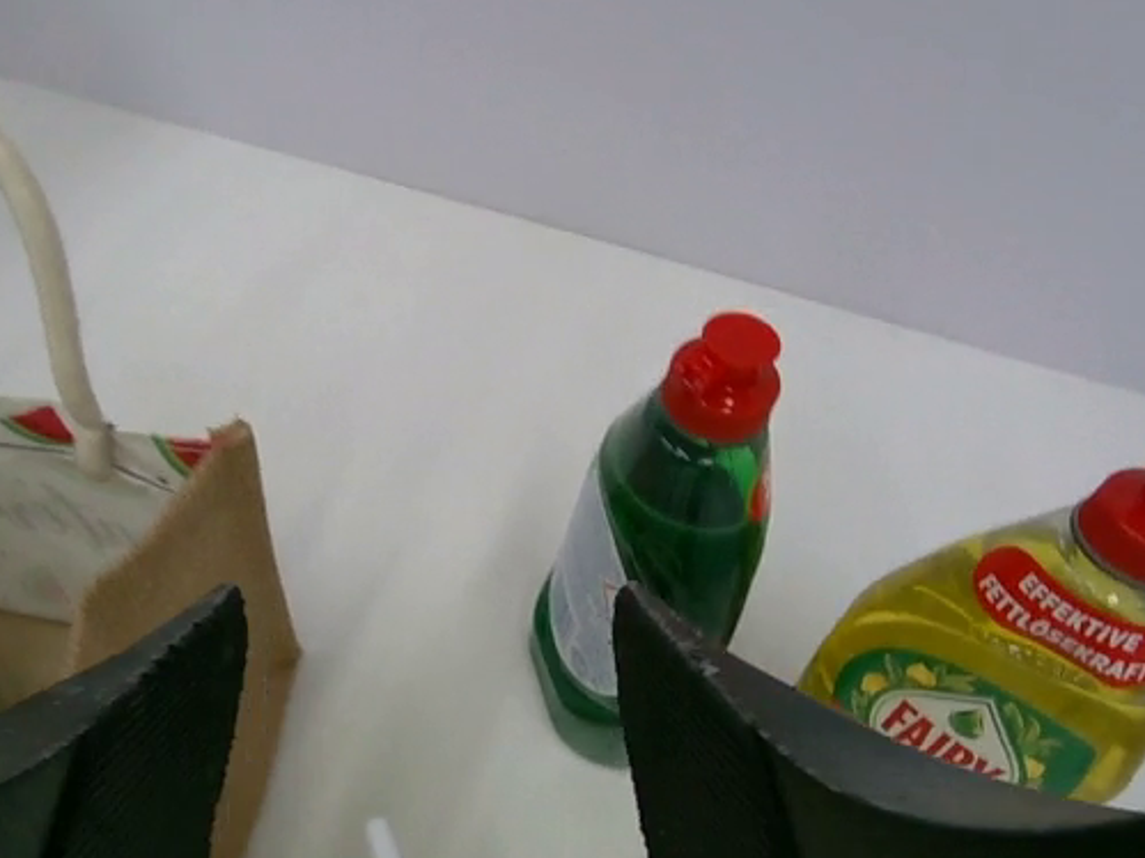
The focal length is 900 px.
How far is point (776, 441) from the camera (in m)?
0.496
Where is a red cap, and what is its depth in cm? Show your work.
Location: (721, 384)
Opposite edges: (699, 434), (751, 317)
Apparent size = √((751 - 699)² + (434 - 317)²) = 128 px
Real size ≈ 3.4 cm
Distance = focal length · real size / apparent size = 900 · 3.4 / 128 = 23.9 cm
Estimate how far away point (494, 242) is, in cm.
59.8
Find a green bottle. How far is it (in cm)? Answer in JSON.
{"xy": [671, 510], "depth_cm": 26.0}
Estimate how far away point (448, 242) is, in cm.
59.5
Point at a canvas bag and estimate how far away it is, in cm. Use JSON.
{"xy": [69, 533], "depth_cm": 33.7}
